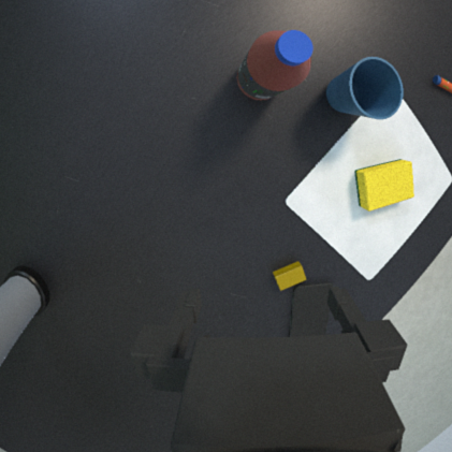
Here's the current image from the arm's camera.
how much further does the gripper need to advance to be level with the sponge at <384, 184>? Close to 23.7 cm.
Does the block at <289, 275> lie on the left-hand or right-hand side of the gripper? Right, I think.
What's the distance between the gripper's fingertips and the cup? Around 33.2 cm, I'd say.
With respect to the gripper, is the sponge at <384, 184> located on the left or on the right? Hmm, right.
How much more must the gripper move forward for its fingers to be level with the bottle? 10.0 cm.
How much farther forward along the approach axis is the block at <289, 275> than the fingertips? About 23.9 cm, forward only.
